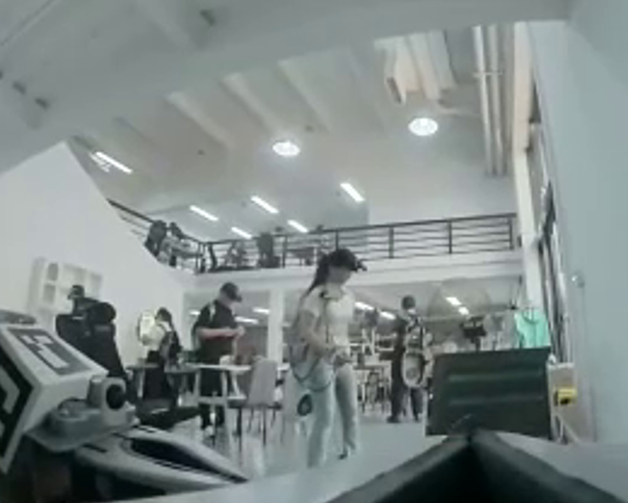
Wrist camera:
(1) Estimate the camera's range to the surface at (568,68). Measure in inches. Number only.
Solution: 55.6
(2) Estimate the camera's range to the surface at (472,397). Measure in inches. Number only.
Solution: 52.9
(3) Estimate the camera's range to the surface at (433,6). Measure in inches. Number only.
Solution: 57.7
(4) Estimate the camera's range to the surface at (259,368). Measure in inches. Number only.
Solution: 138.8
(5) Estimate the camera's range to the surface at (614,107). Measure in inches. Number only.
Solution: 34.9
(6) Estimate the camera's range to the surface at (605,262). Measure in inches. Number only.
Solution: 46.6
